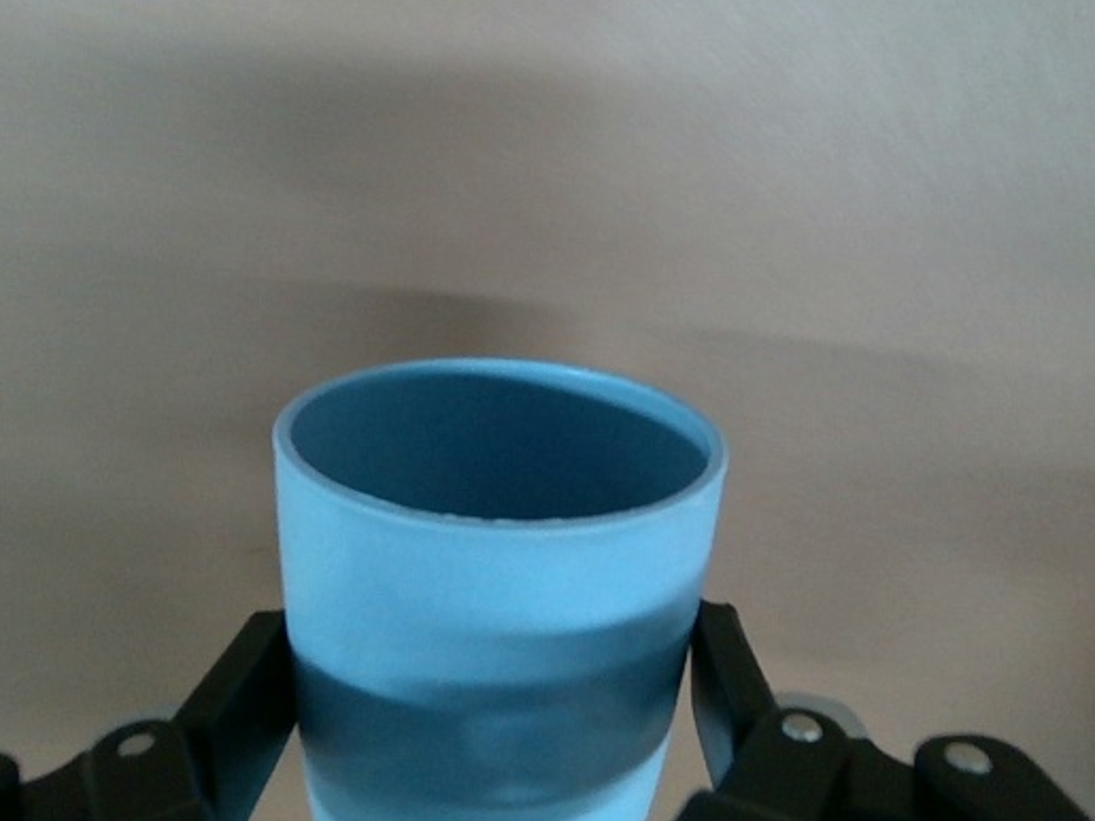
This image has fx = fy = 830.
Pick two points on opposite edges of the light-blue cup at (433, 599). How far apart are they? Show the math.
Physical size ≈ 6.8 cm
Edge pixels: (285, 599), (698, 599)
Size in the image = 698 − 285 = 413 px
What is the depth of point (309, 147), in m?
0.242
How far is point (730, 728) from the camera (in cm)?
11.7
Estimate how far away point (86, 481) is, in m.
0.284
